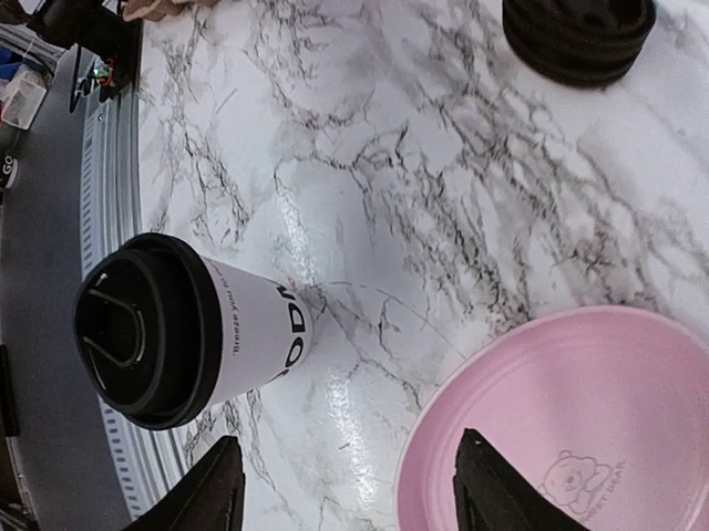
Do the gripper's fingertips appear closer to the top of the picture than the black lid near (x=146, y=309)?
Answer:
no
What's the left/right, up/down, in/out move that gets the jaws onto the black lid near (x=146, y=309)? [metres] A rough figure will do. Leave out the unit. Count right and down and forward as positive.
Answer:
(-0.08, -0.01, +0.05)
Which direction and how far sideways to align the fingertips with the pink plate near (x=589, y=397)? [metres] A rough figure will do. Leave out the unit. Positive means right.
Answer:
+0.13
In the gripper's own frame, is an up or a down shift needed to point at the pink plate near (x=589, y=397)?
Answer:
down
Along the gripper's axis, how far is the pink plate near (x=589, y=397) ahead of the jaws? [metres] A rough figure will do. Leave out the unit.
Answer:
0.06
